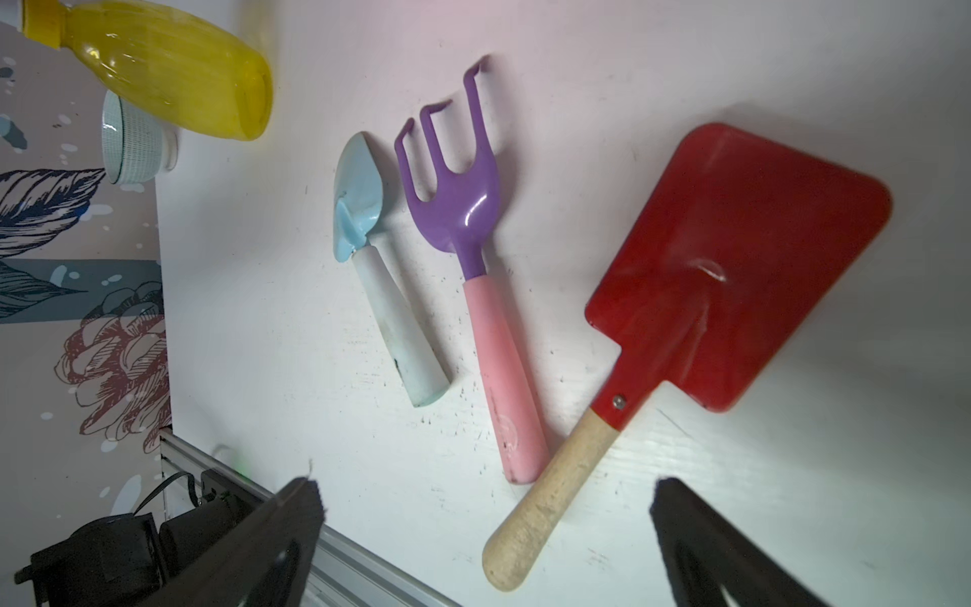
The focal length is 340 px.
offset from gripper axis to the red shovel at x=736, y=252: Right 9.2cm, up 4.6cm
the red shovel depth estimate: 12.7cm
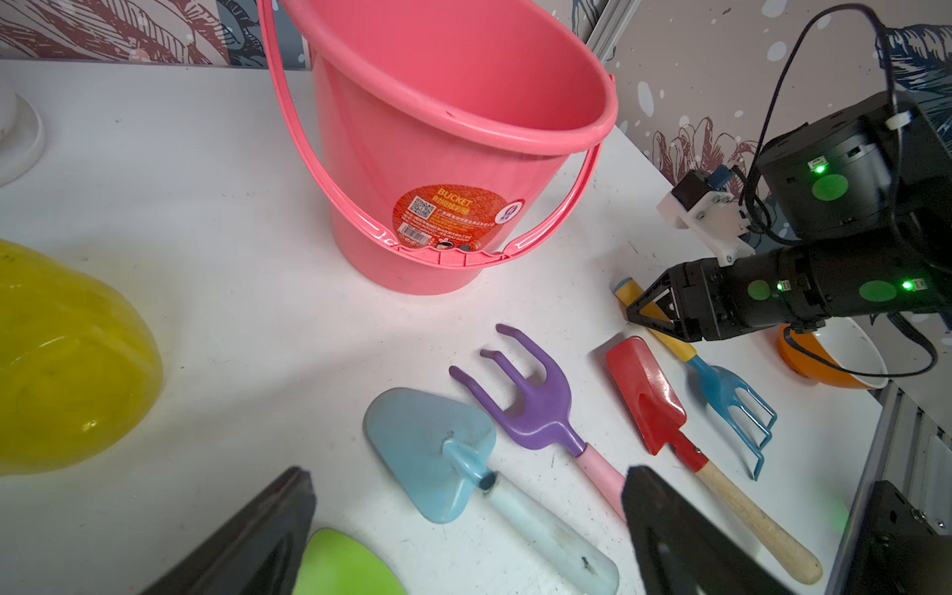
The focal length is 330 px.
offset from gripper axis to the green blade at x=346, y=566: Left 6.8cm, down 12.2cm
the light-blue shovel at x=432, y=453 depth estimate: 21.9cm
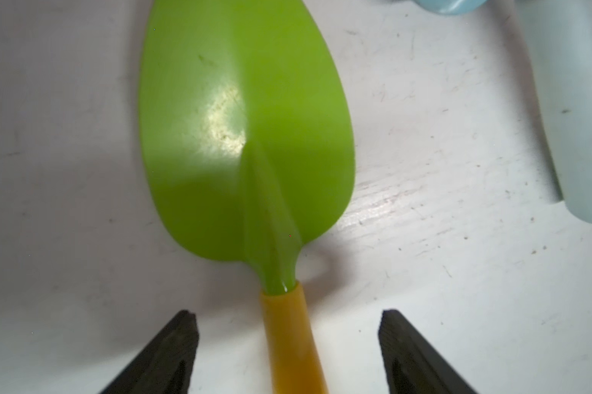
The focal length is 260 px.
offset from gripper axis to the green shovel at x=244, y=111: Left 1.4cm, up 6.8cm
the green shovel depth estimate: 8.3cm
